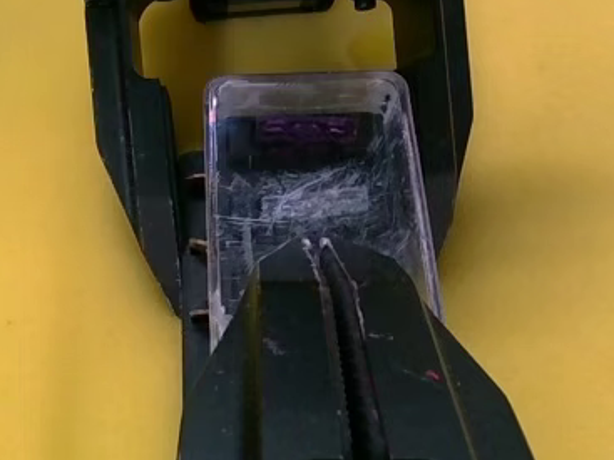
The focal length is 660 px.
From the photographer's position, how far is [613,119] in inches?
6.62

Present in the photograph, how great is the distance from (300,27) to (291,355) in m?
0.126

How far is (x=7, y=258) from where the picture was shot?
14.2 centimetres

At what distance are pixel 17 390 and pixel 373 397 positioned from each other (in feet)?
0.320

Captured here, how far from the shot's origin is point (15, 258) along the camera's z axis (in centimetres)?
14.2

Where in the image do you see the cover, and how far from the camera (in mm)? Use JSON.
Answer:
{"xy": [315, 168], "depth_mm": 132}

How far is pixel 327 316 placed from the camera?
0.238 feet

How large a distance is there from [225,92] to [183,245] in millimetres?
32

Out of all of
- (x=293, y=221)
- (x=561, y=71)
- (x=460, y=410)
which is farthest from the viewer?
(x=561, y=71)

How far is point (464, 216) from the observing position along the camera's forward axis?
0.511 feet

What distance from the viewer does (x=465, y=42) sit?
0.142 m

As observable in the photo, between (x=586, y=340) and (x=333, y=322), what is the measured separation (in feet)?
0.314

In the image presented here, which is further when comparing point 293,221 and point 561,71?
point 561,71

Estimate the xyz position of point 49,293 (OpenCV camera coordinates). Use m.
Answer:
(-0.057, 0.014, 0.140)

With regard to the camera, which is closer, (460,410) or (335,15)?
(460,410)

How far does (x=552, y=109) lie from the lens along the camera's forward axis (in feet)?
0.549

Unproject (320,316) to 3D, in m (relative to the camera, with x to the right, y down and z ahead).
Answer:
(0.001, 0.010, 0.072)

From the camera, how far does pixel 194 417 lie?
2.58 inches
